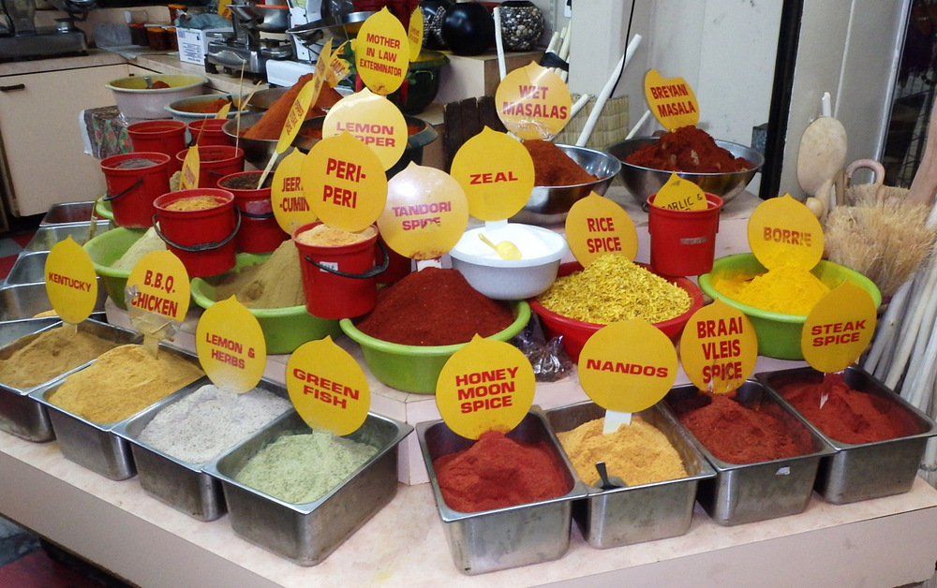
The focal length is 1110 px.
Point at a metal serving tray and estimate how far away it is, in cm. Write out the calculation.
Position in the image: (319, 514)
Endpoints: (230, 518), (396, 467)
Apparent size = √((396 - 230)² + (518 - 467)²) = 174 px
Physical size ≈ 29.8 cm
Distance from the camera = focal length · physical size / apparent size = 1110 · 29.8 / 174 = 190.1 cm
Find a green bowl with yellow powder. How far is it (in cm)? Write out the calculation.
Position in the image: (768, 320)
Endpoints: (701, 288), (877, 305)
Apparent size = √((877 - 701)² + (305 - 288)²) = 177 px
Physical size ≈ 35.0 cm
Distance from the camera = focal length · physical size / apparent size = 1110 · 35.0 / 177 = 219.5 cm
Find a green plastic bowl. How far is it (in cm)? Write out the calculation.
Position in the image: (418, 357)
Endpoints: (367, 366), (527, 323)
Apparent size = √((527 - 367)² + (366 - 323)²) = 166 px
Physical size ≈ 30.2 cm
Distance from the camera = focal length · physical size / apparent size = 1110 · 30.2 / 166 = 201.9 cm
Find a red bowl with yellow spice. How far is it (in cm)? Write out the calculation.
Position in the image: (587, 329)
Endpoints: (544, 323), (702, 304)
Apparent size = √((702 - 544)² + (323 - 304)²) = 159 px
Physical size ≈ 30.4 cm
Distance from the camera = focal length · physical size / apparent size = 1110 · 30.4 / 159 = 212.2 cm
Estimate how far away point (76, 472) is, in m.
2.13
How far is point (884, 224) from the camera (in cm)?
226.9
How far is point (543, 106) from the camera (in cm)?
259.5
